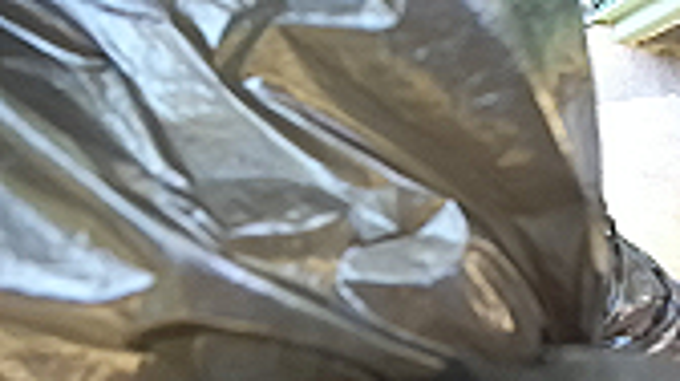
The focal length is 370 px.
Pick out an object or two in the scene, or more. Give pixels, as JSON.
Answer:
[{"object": "shiny trash bag", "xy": [305, 192]}]

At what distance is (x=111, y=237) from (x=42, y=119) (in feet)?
0.151

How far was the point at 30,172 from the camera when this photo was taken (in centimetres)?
11.0

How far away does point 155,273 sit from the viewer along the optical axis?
110mm

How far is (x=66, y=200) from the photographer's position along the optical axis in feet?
0.365

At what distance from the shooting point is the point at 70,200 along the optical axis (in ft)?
0.366

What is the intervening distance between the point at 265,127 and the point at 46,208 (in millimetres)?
78

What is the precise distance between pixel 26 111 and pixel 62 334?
71mm

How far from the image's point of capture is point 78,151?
0.380ft

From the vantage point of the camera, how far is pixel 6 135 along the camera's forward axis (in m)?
0.113

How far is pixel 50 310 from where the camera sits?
0.105 m

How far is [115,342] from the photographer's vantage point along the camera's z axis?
10.8 cm

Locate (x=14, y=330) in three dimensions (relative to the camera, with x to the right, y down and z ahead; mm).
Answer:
(-94, 40, 106)

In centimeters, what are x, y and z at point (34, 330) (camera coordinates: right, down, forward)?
(-8.8, 4.0, 10.6)

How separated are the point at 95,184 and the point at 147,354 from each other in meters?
0.054
